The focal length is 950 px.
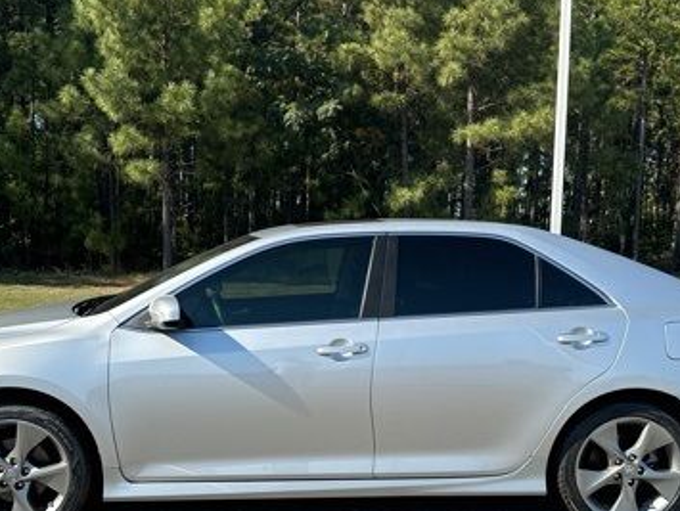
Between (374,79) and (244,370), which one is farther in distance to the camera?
(374,79)

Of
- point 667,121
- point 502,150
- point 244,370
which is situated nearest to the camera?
point 244,370

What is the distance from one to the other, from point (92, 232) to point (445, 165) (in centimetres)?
939

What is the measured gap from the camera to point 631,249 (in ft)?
122

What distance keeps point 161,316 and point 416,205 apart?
19852 mm

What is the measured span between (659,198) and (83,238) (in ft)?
87.8

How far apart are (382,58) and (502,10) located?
3.06 metres

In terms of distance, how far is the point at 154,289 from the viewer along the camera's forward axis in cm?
494

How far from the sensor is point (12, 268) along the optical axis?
25.5 meters

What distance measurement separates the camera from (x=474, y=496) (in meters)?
5.00

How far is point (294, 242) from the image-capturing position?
5.05 meters

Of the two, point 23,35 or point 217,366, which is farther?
point 23,35

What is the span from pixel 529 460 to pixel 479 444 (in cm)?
27

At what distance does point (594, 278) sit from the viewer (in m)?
5.07

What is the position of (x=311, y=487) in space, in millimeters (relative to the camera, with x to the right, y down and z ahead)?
(-145, 1171, 4713)

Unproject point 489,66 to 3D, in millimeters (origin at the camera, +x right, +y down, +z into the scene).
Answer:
(3639, -4599, 23597)

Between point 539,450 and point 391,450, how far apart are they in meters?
0.76

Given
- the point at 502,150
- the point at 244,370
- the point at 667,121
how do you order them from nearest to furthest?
the point at 244,370 < the point at 502,150 < the point at 667,121

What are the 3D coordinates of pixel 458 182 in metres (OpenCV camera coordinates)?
(3.10, -1.88, 25.08)

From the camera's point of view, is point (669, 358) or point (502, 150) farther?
point (502, 150)

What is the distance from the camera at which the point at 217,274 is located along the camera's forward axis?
4.91 m

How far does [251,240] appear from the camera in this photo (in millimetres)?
5259

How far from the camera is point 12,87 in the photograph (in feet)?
83.8
